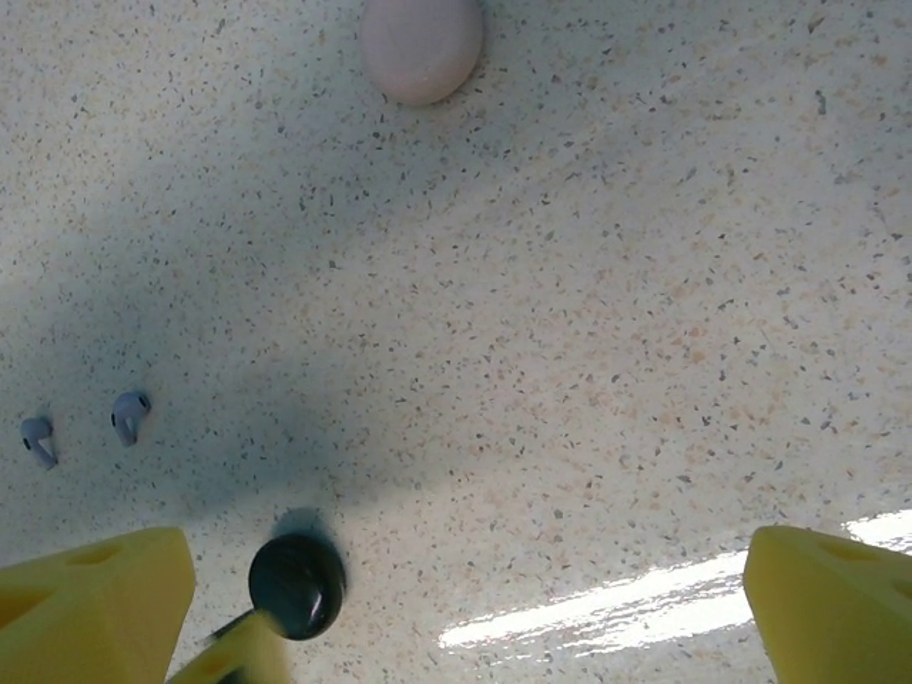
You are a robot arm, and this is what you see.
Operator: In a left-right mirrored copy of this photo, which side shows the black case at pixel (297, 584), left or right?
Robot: Right.
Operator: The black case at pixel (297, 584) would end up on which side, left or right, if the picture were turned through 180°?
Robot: Right.
